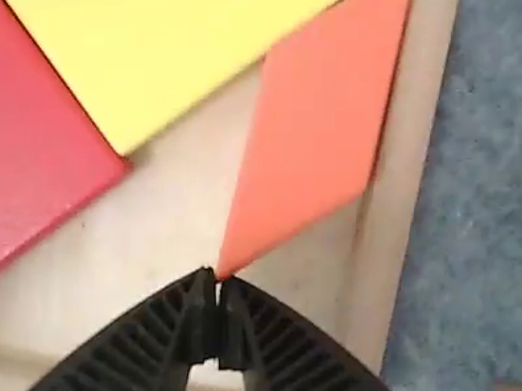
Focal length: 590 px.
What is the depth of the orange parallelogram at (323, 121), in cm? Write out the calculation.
True span: about 2.7 cm
Edges: (255, 106), (380, 134)
Apparent span = sqrt((380 - 255)^2 + (134 - 106)^2) = 128 px
Depth = focal length * true span / apparent span = 590 * 2.7 / 128 = 12.4 cm
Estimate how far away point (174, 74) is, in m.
0.124
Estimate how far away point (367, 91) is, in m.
0.125
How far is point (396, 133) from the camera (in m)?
0.126
